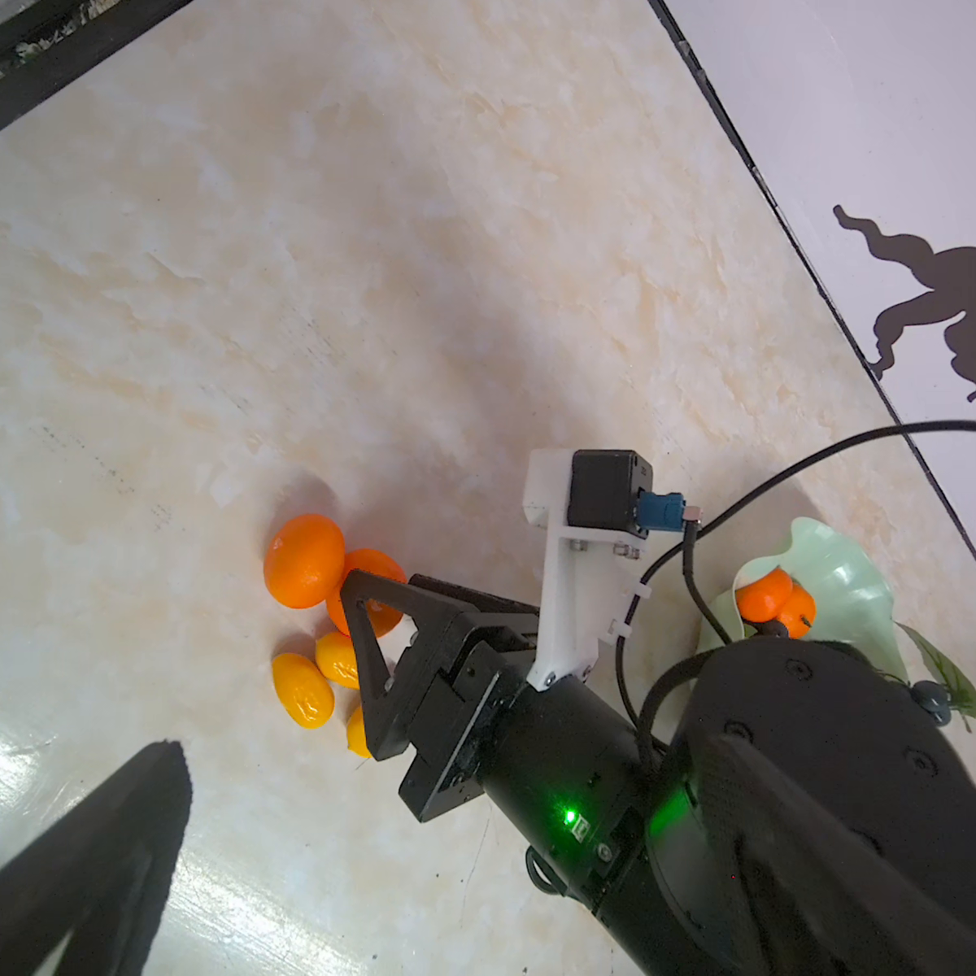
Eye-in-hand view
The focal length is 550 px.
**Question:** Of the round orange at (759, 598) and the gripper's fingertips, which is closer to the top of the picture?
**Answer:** The round orange at (759, 598) is closer to the top edge than the gripper's fingertips.

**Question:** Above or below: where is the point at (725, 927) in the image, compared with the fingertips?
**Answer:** The point at (725, 927) appears below the fingertips in the image.

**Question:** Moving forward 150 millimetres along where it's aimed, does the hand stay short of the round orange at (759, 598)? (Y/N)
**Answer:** Y

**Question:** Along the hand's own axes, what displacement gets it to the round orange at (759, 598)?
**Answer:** You'd move 243 millimetres right, 180 millimetres down and 259 millimetres forward.

